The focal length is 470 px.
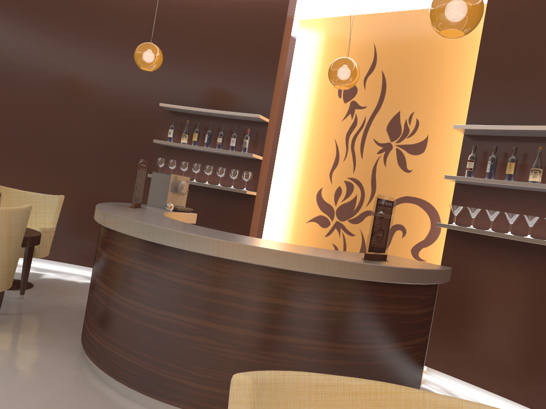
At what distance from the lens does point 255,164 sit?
5.57 meters

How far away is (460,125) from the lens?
4077mm

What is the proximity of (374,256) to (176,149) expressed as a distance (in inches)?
142

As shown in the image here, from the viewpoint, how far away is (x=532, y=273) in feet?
12.4

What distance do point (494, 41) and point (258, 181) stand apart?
2779 millimetres

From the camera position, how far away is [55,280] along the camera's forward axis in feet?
18.1

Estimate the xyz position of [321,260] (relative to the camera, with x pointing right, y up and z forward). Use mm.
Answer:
(273, -312, 2646)

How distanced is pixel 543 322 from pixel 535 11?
2.58 metres

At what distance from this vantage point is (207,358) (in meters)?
2.71

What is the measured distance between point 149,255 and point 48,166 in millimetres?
3892

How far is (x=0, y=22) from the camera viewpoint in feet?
19.5

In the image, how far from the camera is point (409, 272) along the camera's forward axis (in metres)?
2.89

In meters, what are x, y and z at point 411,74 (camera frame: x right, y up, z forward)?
(1.59, 1.49, 5.41)

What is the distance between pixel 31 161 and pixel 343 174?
13.0 ft

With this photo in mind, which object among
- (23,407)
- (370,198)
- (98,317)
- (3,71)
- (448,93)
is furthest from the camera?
(3,71)

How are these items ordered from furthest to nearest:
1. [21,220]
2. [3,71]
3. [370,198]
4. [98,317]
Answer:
[3,71], [370,198], [21,220], [98,317]

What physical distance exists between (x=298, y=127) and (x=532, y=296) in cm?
347

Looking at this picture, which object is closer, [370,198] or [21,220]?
[21,220]

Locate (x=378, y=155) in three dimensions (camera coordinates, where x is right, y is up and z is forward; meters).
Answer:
(1.24, 0.57, 5.56)

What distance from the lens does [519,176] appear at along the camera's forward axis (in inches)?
155

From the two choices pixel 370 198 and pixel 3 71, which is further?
pixel 3 71

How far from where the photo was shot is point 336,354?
109 inches

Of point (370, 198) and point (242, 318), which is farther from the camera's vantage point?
point (370, 198)
